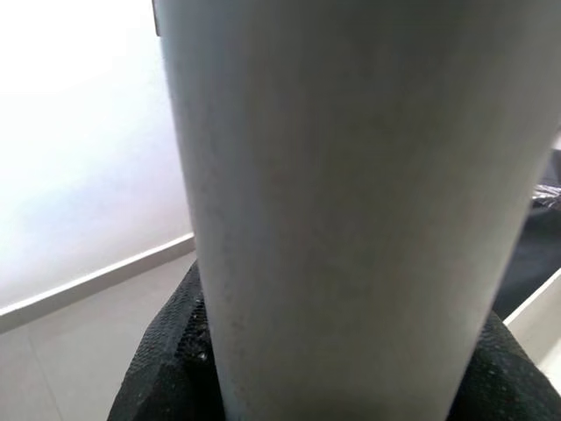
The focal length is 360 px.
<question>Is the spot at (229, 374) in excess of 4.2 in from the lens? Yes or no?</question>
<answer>no</answer>
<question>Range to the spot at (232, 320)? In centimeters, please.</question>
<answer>6.2 cm</answer>
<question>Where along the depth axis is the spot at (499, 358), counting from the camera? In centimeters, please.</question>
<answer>6.2 cm</answer>
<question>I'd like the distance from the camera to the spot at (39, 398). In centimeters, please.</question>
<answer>81.9 cm</answer>
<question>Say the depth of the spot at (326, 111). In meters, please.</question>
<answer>0.047 m</answer>
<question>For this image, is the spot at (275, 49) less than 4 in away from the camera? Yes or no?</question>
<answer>yes</answer>
